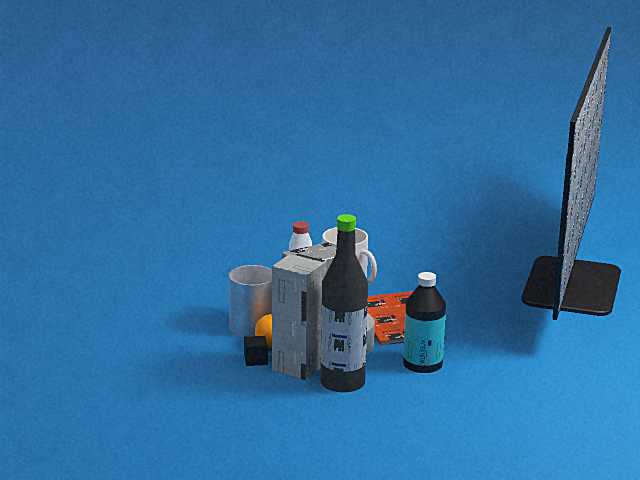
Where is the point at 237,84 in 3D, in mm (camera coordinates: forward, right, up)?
(3880, -224, 422)

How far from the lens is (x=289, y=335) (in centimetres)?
240.7

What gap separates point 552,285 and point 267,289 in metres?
0.582

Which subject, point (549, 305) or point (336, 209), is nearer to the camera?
point (549, 305)

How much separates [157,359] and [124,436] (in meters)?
0.251

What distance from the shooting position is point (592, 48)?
13.896 ft

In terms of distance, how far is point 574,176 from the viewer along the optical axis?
8.026ft

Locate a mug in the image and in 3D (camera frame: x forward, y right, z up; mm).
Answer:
(249, 298), at (2529, -125, -103)

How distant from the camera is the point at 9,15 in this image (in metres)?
4.477

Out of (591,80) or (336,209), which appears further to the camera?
(336,209)

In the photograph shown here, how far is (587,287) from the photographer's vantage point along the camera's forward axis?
2.745 meters

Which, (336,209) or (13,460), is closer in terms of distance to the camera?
(13,460)

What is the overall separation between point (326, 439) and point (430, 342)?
28.5cm

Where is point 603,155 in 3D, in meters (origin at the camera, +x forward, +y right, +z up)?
(3.424, 0.678, 0.202)

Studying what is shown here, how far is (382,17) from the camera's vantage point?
4.515 metres

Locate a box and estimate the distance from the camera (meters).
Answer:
(297, 315), 2.383 meters

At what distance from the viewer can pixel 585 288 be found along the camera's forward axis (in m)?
2.740

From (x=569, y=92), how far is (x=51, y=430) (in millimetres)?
2052

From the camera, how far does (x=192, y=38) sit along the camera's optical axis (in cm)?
427.4
